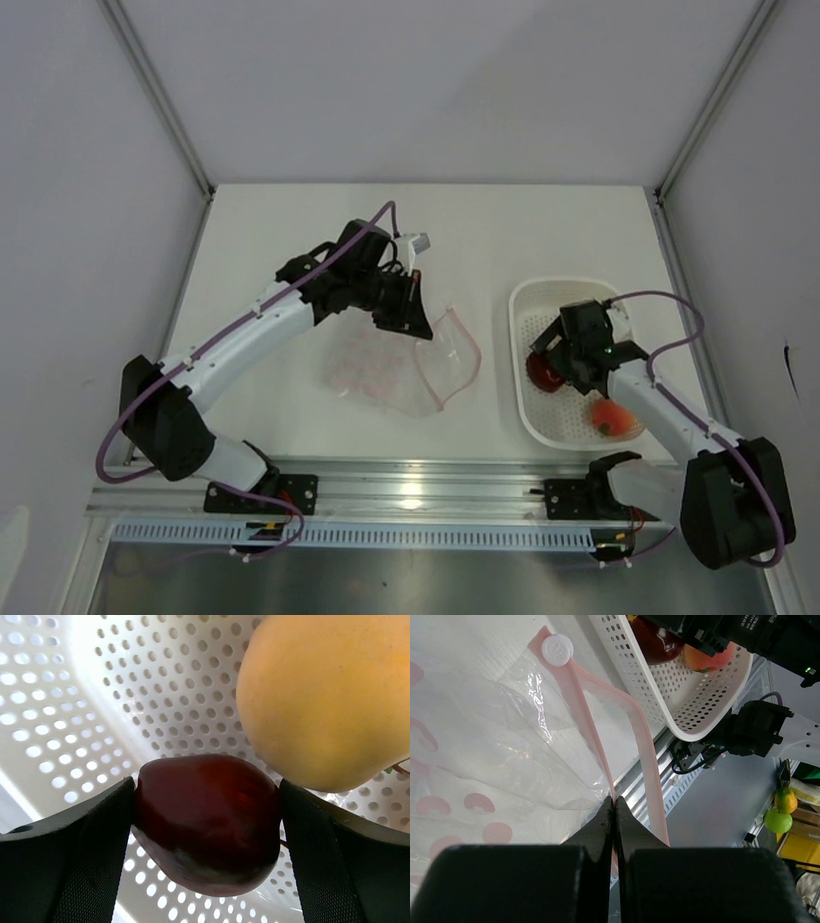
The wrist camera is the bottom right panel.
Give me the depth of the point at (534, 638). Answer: 0.284 m, roughly.
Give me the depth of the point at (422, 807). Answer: 0.256 m, roughly.
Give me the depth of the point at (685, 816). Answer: 0.561 m, roughly.
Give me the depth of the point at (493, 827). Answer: 0.310 m, roughly.
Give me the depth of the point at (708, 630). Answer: 0.267 m, roughly.
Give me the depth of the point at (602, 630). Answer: 0.306 m, roughly.
